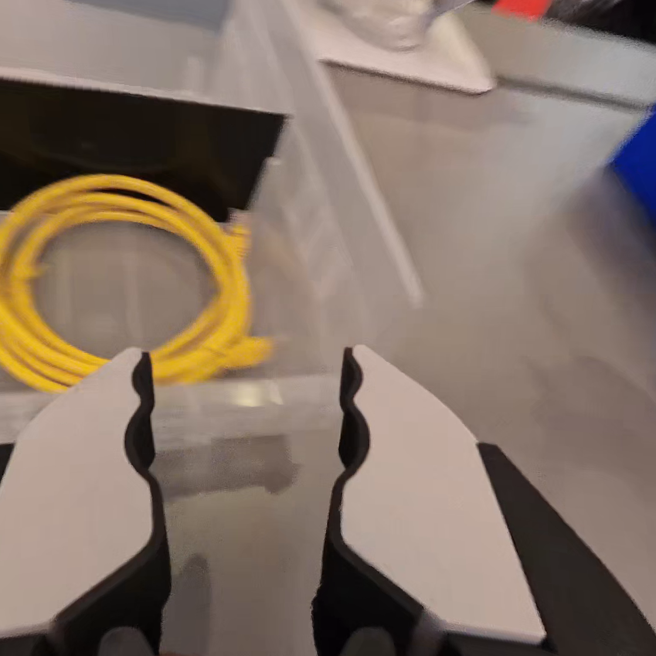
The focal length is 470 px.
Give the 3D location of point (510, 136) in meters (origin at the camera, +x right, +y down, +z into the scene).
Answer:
(0.165, -0.178, 0.521)

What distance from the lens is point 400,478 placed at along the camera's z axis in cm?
8.4

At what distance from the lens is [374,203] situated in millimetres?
199

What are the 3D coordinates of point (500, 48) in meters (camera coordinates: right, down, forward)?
(0.186, -0.314, 0.637)

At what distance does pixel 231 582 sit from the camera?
0.187 metres

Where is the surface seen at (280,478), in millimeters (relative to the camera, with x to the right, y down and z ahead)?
(-26, 75, 223)

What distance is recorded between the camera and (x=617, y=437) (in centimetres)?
33.3

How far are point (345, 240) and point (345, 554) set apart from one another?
161 mm

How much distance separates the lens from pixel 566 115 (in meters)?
0.594

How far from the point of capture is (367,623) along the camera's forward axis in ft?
0.221

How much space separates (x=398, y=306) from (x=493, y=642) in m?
0.131

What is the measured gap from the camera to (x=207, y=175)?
268 mm

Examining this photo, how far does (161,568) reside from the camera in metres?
0.065

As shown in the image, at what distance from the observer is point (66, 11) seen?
0.299m
